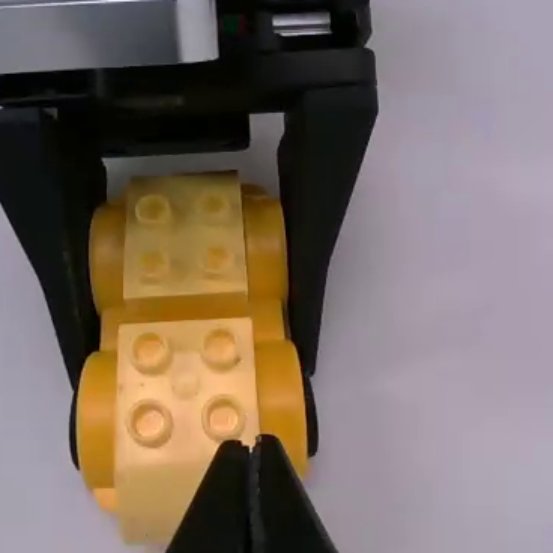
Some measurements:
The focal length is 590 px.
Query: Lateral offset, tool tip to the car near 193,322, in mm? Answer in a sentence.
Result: Seen from the wrist camera, the car near 193,322 is offset from the fingertips by 14 mm left.
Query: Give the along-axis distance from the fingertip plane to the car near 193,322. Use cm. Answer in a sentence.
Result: In the gripper's forward direction, the gap from the tips to the car near 193,322 measures 5.2 cm.
